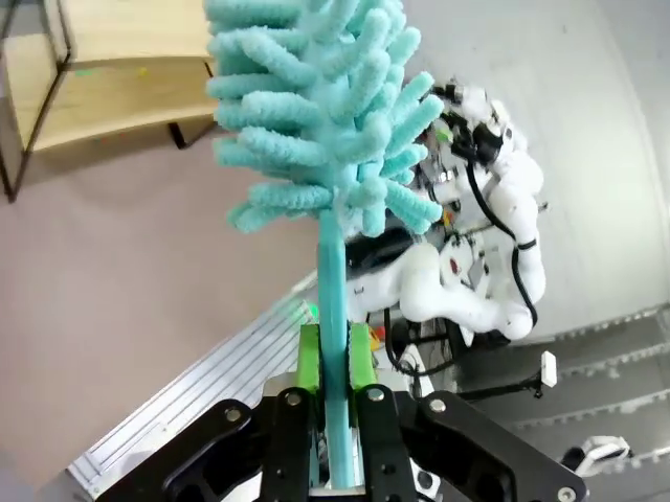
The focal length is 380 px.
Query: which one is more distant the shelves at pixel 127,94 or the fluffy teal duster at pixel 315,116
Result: the shelves
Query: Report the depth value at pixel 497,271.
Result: about 312cm
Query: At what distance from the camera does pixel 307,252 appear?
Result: about 103cm
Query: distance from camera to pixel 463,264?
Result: about 247cm
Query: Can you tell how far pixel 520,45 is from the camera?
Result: about 273cm
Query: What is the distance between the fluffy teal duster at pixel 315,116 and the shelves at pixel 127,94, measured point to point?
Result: about 53cm
